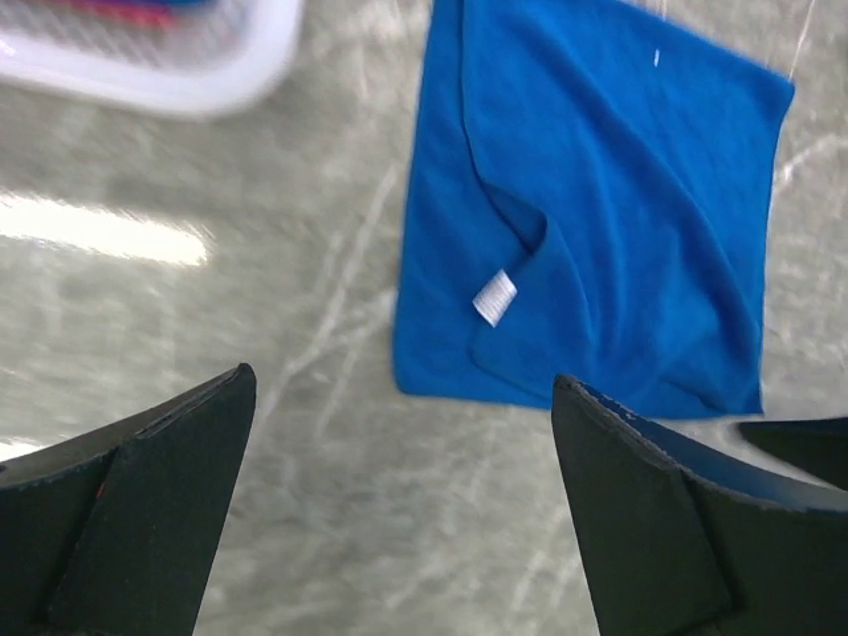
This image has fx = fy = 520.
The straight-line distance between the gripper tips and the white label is 17.6 cm.
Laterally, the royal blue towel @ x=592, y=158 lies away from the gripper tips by 11.6 cm right.
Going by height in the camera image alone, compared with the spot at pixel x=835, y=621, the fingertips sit higher.
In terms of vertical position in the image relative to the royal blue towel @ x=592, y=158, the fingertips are further down.
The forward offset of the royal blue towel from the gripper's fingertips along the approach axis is 22.1 cm.
